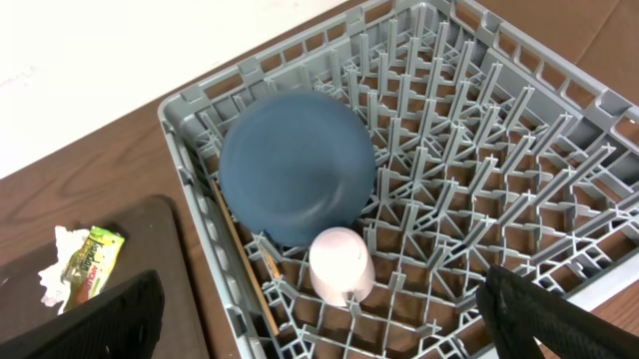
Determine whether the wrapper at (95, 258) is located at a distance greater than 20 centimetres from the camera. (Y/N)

Y

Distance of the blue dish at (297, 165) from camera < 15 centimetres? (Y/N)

N

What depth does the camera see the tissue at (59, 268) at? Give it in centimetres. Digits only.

44.3

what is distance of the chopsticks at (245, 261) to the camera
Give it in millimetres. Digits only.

415

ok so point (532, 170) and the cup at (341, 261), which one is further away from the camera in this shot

point (532, 170)

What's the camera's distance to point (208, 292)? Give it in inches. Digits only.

16.6

